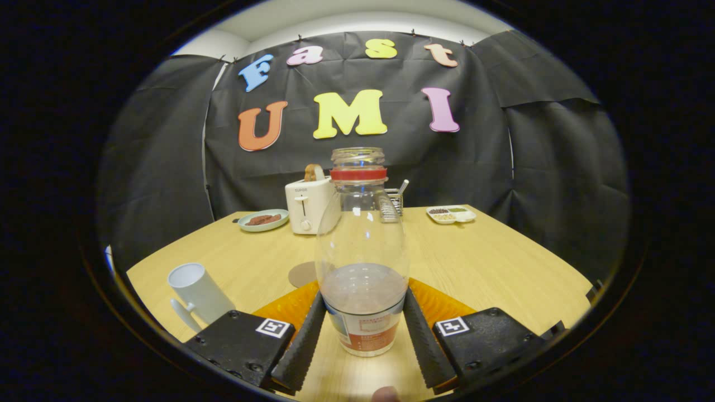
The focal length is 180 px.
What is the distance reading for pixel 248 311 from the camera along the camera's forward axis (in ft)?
0.67

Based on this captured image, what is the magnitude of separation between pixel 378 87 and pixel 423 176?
555 mm

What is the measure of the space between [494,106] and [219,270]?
140.1 cm

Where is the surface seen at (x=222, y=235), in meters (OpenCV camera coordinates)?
(-0.487, 0.109, 0.489)

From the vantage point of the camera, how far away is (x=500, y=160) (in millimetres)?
745

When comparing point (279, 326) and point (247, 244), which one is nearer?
point (279, 326)

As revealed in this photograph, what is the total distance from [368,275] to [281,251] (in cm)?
36.6

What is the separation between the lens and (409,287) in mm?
121

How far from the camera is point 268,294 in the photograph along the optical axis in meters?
0.25

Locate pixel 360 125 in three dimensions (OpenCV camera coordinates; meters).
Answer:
(-0.010, -0.427, 0.748)

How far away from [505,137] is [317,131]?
1007mm

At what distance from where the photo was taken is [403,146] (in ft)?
2.48

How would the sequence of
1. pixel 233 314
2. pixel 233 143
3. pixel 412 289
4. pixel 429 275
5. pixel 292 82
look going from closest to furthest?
1. pixel 233 314
2. pixel 412 289
3. pixel 429 275
4. pixel 292 82
5. pixel 233 143

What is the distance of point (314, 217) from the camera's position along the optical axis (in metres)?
0.48

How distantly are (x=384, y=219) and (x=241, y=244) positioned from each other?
1.641 ft

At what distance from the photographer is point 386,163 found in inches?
30.67

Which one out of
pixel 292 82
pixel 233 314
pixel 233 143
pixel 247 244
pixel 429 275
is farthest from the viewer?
pixel 233 143

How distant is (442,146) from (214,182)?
1.33m

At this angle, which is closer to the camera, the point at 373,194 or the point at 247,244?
the point at 373,194

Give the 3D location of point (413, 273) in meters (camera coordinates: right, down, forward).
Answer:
(0.090, 0.133, 0.297)

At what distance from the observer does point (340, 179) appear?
9.8 centimetres

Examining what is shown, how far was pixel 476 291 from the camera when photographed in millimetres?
221

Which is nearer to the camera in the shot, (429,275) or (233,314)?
(233,314)
